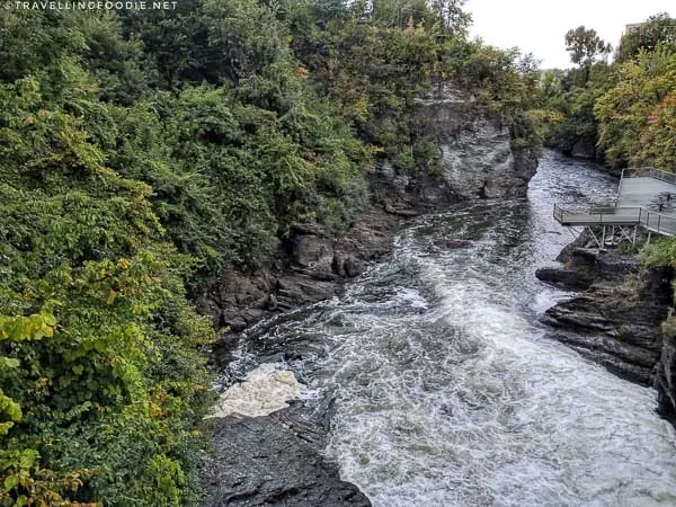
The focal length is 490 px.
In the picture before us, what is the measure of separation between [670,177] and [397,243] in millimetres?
13058

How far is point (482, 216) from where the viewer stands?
30109 mm

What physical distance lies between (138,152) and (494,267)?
15028mm

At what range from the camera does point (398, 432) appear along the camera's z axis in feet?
36.9

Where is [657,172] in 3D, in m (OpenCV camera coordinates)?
(15.34, -3.87, 23.77)

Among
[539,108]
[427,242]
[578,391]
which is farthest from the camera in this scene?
[539,108]

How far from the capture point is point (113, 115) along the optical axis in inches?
628

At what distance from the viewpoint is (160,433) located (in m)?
7.42

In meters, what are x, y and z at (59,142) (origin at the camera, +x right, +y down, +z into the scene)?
(-6.81, -2.71, 12.09)

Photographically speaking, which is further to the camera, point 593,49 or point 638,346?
point 593,49

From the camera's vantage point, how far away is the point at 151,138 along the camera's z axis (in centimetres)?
1647

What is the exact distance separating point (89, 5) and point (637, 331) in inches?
889

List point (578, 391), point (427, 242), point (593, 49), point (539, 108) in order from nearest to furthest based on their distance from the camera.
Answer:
point (578, 391) < point (427, 242) < point (539, 108) < point (593, 49)

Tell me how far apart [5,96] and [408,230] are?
20.1 metres

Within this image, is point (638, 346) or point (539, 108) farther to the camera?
point (539, 108)

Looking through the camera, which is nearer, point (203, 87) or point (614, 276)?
point (614, 276)

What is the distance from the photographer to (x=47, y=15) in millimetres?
14562

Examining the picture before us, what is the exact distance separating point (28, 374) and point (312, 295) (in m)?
13.0

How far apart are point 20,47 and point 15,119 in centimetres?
261

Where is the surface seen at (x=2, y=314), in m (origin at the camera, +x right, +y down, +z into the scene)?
(-3.87, 0.71, 5.71)

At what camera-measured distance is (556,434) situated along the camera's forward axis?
1123 cm

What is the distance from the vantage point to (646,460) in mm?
10469

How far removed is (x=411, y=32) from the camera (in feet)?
115
